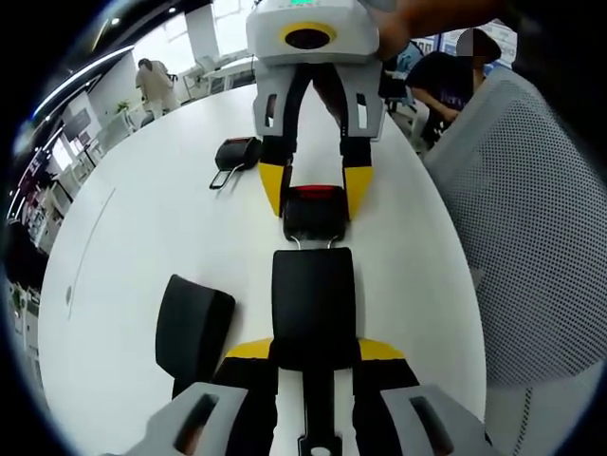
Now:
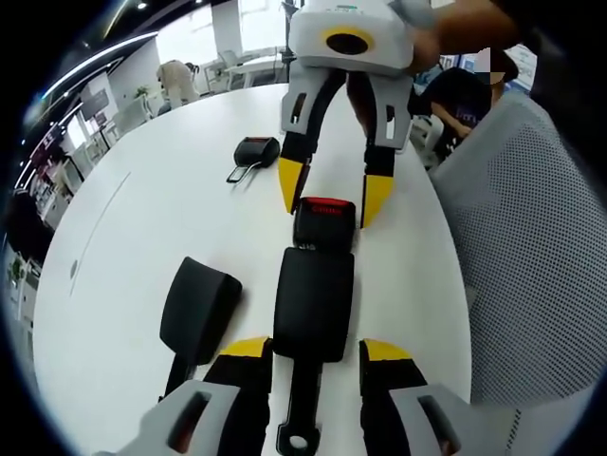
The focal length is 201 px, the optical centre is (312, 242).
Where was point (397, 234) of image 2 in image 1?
[395, 224]
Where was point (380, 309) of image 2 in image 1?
[386, 307]
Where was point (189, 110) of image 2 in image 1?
[169, 120]
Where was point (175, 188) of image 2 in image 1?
[159, 201]
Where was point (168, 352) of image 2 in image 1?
[166, 378]
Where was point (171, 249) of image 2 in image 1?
[159, 265]
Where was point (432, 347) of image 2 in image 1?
[445, 340]
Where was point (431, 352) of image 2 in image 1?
[443, 346]
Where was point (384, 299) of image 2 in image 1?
[389, 296]
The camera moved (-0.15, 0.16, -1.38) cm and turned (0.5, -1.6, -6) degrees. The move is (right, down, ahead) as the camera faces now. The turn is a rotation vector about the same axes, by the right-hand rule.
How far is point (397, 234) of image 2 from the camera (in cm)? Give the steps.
Match in image 1: (395, 224)
Lens distortion: small
Without the rotation = (395, 224) rotated by (-0.5, 1.6, 6) degrees = (403, 235)
Shift in x = 403 − 397 = 6 px, too small to triangulate
Estimated depth ≈ 19.4 cm
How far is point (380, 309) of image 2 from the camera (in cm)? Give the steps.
Match in image 1: (386, 307)
Lens distortion: too large to triangulate
Estimated depth ≈ 15.6 cm
